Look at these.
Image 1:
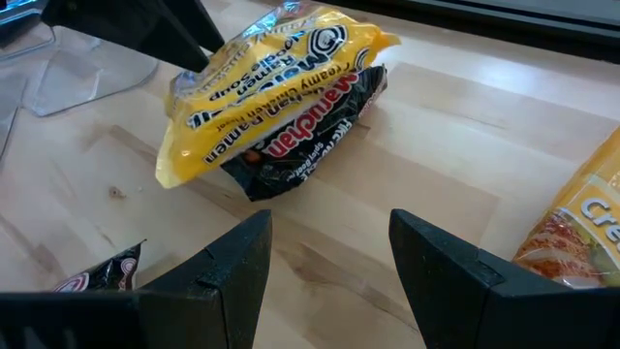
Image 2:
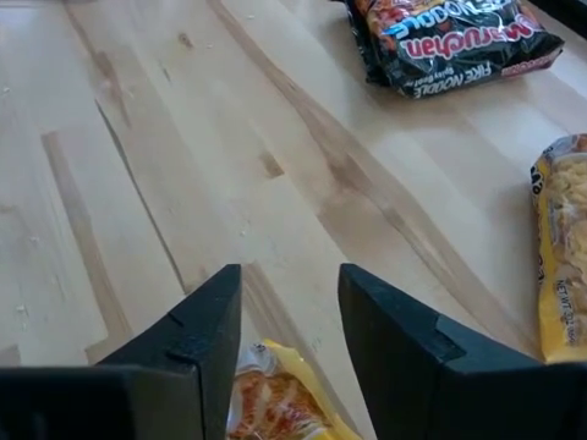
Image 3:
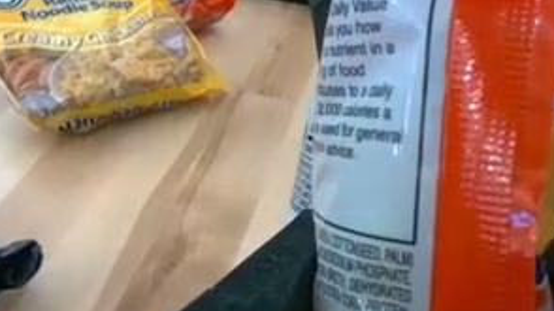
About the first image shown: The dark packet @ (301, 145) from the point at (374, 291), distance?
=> Approx. 9.4 cm
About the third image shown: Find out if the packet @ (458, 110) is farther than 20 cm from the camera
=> No
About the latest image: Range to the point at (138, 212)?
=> Approx. 34.5 cm
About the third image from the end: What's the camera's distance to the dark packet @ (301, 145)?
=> Approx. 19.4 cm
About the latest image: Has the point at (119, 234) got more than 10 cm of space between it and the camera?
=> Yes
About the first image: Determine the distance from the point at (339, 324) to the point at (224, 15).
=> Approx. 35.6 cm
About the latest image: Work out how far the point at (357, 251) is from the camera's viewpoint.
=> Approx. 7.8 cm
